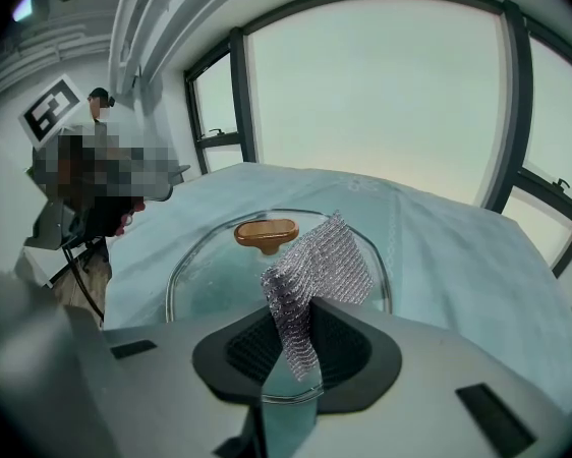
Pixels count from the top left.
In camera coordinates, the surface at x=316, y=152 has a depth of 94.4 centimetres.
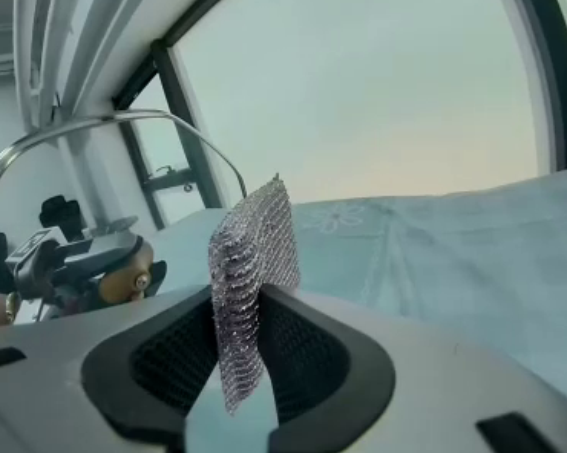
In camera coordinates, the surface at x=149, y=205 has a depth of 202.6 centimetres.
